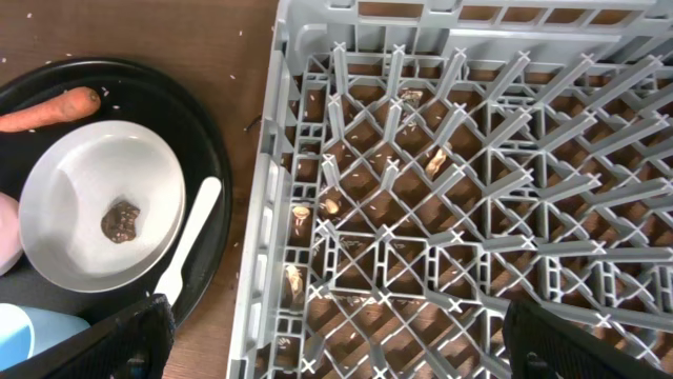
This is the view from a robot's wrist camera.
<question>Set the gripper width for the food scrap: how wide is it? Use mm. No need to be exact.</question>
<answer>37</answer>
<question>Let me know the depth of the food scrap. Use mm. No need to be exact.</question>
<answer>361</answer>
